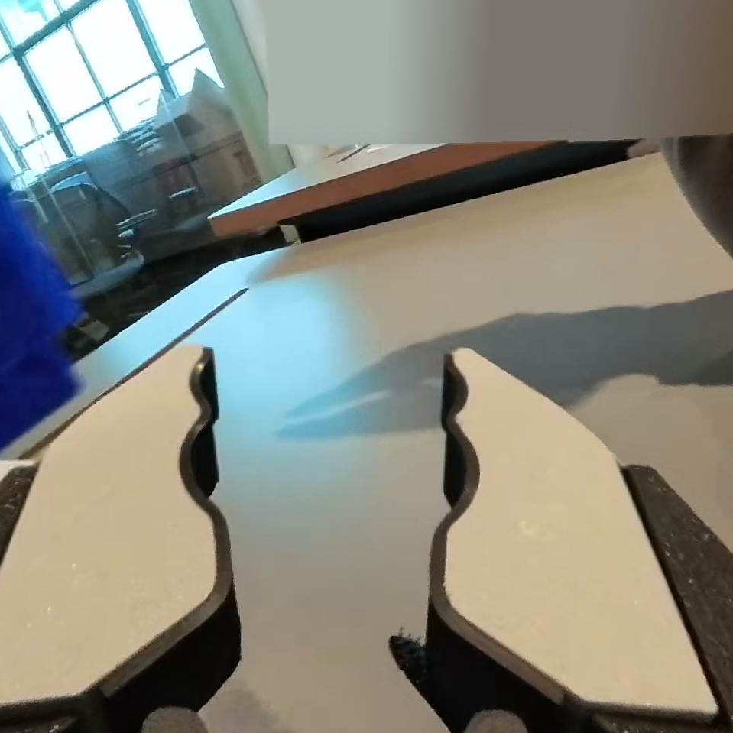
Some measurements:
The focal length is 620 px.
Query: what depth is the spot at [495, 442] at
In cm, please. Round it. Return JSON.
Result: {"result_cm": 10}
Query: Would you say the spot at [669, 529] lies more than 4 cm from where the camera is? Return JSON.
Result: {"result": true}
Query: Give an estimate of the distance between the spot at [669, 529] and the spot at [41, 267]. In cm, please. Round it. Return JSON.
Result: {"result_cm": 25}
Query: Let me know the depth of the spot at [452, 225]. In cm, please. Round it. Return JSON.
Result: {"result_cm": 67}
